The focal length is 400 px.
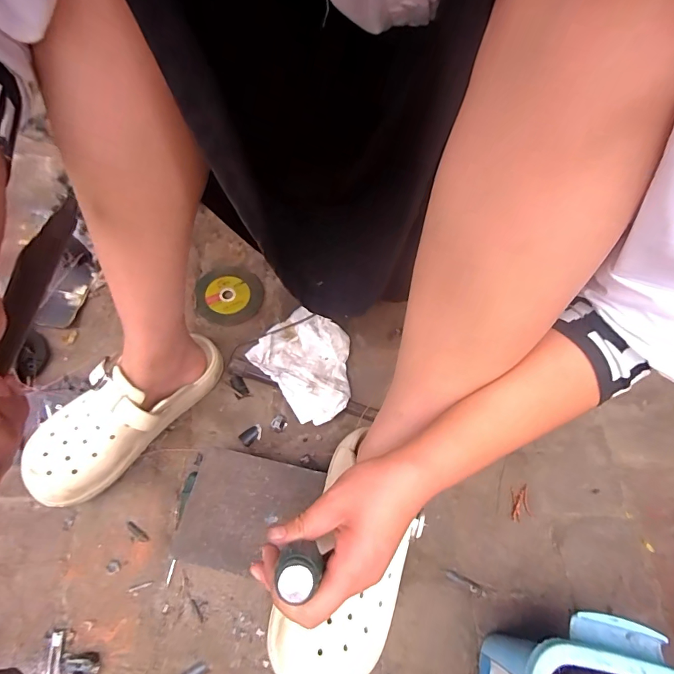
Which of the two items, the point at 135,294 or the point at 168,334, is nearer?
the point at 135,294

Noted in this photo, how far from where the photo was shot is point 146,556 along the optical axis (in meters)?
0.456

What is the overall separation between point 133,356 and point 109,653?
307mm

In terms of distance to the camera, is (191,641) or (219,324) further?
(219,324)

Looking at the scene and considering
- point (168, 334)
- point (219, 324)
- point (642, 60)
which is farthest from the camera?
point (219, 324)

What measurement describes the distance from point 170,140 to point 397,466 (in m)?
0.293

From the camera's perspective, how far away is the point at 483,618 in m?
0.462

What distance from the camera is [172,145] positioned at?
0.998 ft

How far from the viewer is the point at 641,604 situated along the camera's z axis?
47.2 cm

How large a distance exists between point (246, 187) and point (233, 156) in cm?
2.5

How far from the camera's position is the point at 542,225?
0.199 m

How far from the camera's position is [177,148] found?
0.308 m

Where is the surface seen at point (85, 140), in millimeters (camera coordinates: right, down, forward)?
(-174, -135, 277)

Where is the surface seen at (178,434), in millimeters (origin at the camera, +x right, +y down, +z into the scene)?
(-208, 128, 528)

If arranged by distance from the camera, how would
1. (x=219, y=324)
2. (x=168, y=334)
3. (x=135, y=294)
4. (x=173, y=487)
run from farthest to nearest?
(x=219, y=324) → (x=173, y=487) → (x=168, y=334) → (x=135, y=294)

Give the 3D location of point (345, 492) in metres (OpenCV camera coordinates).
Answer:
(0.006, 0.110, 0.285)

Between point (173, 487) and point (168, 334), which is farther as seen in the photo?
point (173, 487)

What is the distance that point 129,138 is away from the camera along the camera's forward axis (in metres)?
0.283

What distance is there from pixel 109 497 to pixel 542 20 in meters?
0.570

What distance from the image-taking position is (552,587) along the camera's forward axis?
0.484 m

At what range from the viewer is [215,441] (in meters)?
0.529

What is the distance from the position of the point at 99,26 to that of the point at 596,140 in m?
0.275

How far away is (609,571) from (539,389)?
1.253 feet
